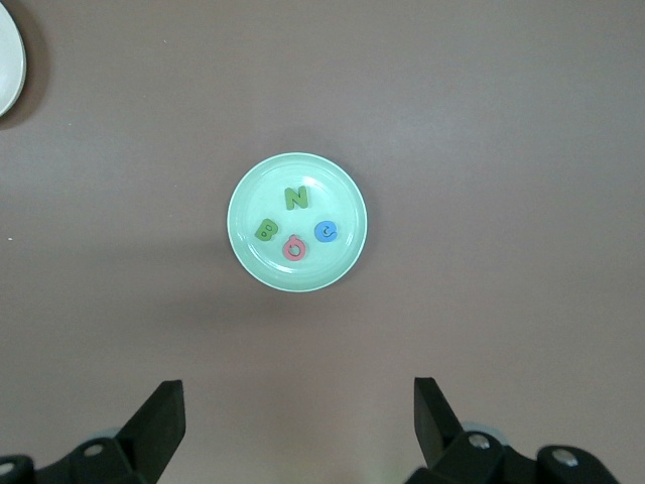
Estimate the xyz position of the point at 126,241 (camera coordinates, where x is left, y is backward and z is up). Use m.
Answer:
(0.300, -0.588, 0.003)

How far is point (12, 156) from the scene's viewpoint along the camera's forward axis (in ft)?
1.88

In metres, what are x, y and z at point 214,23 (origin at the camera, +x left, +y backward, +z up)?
(0.153, -0.536, 0.305)

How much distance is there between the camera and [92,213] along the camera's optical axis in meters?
0.58

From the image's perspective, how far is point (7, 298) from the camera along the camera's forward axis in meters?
0.61

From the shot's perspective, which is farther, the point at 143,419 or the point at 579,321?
the point at 579,321

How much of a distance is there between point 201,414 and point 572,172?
0.68m

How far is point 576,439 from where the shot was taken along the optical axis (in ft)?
2.03

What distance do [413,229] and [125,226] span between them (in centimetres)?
43.1

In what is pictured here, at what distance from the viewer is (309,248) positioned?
1.893ft

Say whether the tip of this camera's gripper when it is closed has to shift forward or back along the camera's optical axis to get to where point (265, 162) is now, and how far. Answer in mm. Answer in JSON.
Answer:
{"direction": "forward", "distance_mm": 377}

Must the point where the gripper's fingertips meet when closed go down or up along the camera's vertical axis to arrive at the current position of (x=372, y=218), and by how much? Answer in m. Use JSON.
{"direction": "up", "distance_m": 0.097}

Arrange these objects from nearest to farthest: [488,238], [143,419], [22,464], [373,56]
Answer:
1. [22,464]
2. [143,419]
3. [373,56]
4. [488,238]

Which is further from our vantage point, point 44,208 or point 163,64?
point 44,208

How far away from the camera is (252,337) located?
1.987 feet

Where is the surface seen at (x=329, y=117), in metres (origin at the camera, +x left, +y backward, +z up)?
(-0.006, -0.552, 0.179)

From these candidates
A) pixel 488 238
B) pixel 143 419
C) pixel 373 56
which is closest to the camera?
pixel 143 419

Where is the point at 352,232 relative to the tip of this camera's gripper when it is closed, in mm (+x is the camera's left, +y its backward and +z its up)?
(-51, -403, 76)

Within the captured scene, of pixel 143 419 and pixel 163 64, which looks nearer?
pixel 143 419

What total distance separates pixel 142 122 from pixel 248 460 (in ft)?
1.82

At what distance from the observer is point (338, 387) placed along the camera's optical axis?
0.61 meters

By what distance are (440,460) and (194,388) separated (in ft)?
1.97

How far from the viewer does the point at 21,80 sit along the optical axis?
0.53 meters

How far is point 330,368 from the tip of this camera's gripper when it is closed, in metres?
0.47

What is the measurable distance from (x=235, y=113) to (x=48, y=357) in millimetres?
490

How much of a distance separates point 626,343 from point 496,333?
0.655 feet

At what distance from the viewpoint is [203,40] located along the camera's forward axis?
54.0 cm
